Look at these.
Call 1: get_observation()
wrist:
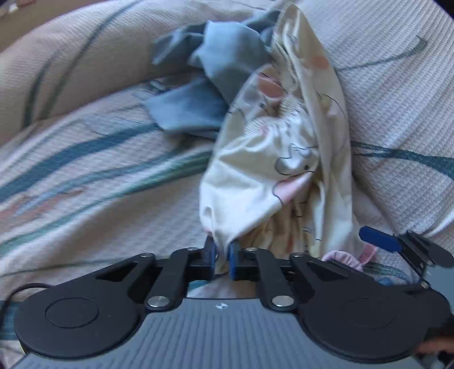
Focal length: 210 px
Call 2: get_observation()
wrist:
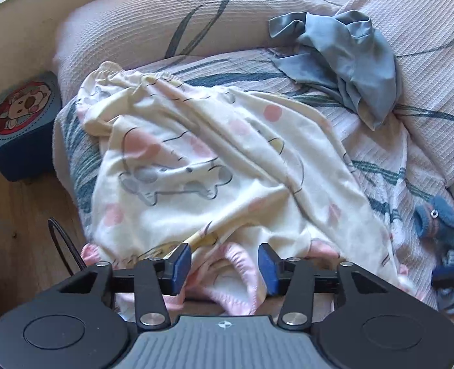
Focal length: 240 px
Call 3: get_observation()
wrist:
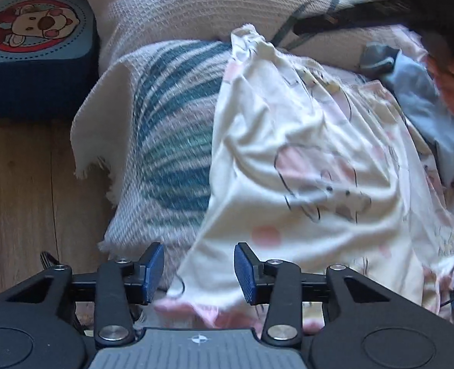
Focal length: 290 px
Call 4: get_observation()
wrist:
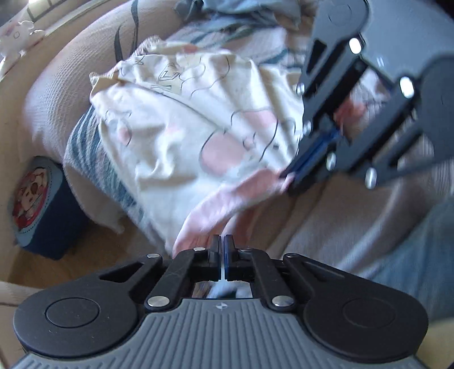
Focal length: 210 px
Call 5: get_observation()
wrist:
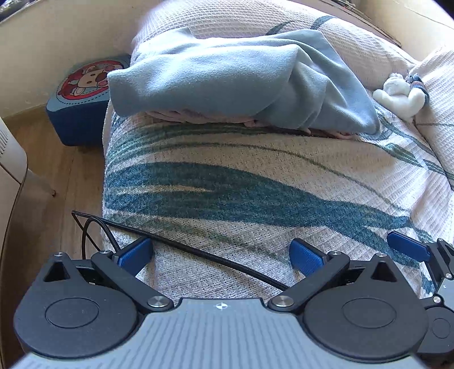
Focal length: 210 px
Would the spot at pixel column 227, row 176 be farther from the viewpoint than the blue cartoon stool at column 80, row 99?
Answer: no
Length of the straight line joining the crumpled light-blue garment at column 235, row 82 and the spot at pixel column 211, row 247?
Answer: 11 centimeters
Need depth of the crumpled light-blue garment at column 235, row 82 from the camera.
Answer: 13 centimeters
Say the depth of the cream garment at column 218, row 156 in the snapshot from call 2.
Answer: 24 centimeters
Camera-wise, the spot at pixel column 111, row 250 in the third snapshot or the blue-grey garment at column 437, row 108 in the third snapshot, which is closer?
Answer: the spot at pixel column 111, row 250 in the third snapshot
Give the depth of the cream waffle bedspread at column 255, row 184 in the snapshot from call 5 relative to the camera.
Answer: 16 centimeters
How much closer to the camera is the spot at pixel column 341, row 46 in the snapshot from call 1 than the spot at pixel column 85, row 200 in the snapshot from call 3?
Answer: 30 centimeters
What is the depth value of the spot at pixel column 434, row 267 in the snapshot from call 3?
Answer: 32 centimeters
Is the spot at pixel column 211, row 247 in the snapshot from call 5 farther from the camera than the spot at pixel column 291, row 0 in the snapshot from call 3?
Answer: no
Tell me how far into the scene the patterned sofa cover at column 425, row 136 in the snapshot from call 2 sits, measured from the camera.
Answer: 36 centimeters
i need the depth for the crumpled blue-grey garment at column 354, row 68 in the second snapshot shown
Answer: 35 centimeters
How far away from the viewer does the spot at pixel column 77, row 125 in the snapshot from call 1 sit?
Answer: 20 centimeters
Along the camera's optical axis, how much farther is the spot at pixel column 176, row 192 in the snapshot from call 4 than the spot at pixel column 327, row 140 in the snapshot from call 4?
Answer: 9 centimeters
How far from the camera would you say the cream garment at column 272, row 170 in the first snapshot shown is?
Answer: 19 centimeters
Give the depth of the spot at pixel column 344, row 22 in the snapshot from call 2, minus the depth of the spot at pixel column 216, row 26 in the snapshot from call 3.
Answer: 6 centimeters
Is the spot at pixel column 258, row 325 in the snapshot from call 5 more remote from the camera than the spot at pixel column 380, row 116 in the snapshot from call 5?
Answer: no
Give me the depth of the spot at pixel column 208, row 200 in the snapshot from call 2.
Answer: 23 centimeters
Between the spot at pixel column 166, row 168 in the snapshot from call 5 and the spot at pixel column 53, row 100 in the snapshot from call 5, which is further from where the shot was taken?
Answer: the spot at pixel column 53, row 100 in the snapshot from call 5
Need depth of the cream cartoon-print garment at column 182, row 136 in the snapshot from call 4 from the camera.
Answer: 21 centimeters
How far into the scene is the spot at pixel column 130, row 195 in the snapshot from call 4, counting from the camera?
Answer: 24 centimeters
